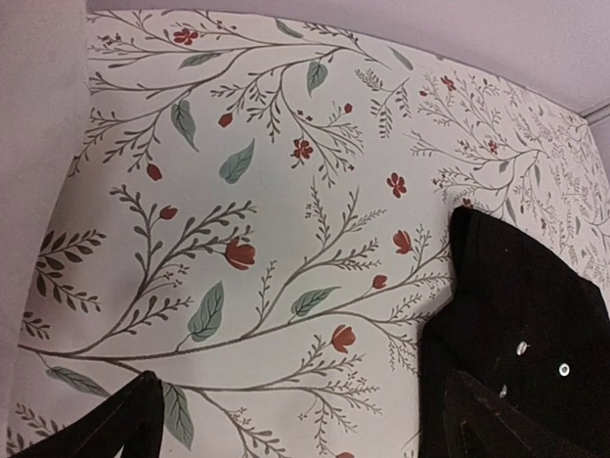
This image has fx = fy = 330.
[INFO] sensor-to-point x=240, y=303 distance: 16 cm
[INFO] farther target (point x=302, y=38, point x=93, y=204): point x=302, y=38
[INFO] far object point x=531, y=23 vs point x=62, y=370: point x=531, y=23
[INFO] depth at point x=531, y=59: 33 cm
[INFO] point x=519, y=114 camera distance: 33 cm
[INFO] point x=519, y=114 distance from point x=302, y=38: 29 cm
